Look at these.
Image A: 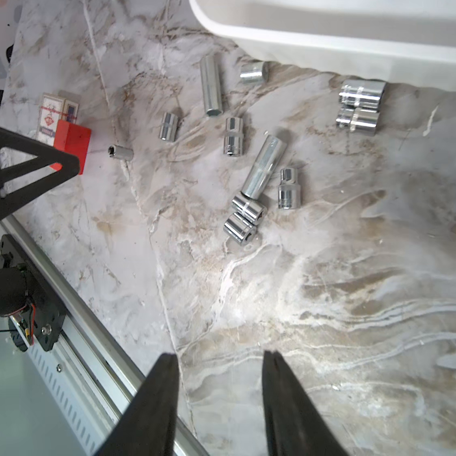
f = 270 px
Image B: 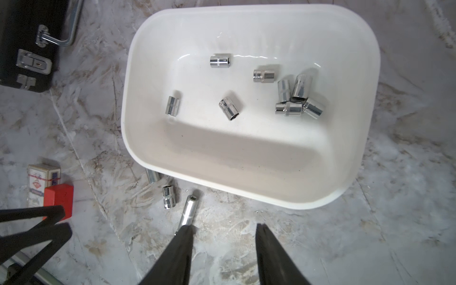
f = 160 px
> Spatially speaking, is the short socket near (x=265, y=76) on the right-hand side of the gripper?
yes
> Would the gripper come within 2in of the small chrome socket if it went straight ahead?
yes
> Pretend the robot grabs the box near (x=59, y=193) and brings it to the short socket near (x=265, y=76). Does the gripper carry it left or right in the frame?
right
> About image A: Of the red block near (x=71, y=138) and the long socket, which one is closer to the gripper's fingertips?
long socket
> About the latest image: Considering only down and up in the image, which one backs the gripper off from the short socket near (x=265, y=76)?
down
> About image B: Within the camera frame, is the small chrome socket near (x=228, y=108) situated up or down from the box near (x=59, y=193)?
up
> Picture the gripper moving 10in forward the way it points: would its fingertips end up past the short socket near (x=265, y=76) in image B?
yes
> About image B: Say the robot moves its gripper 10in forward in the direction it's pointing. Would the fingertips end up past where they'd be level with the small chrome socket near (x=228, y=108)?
yes
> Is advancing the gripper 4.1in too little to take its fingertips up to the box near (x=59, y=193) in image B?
yes
